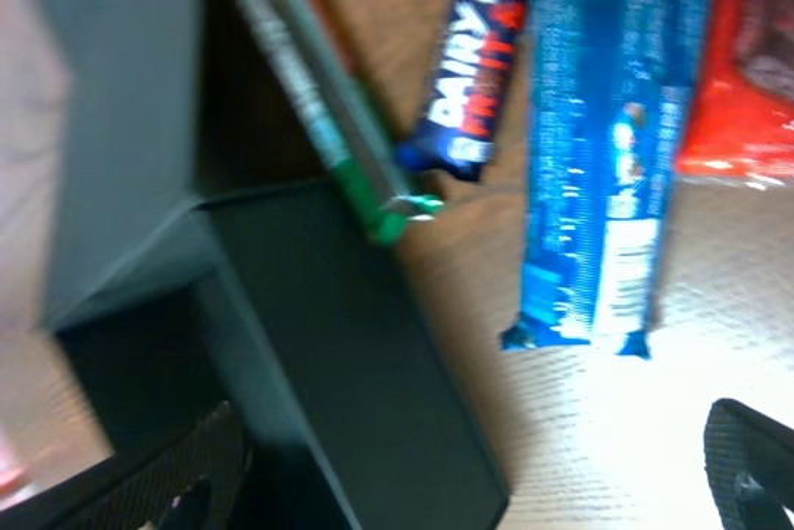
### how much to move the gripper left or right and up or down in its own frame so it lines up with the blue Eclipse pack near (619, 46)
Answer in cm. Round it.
Go 4 cm right and 7 cm up.

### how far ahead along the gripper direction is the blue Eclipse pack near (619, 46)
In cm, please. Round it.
That'd be 6 cm.

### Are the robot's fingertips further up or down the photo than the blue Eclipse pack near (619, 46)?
In the photo, the robot's fingertips appear further down.

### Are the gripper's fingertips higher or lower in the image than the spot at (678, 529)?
In the image, the gripper's fingertips appear higher than the spot at (678, 529).

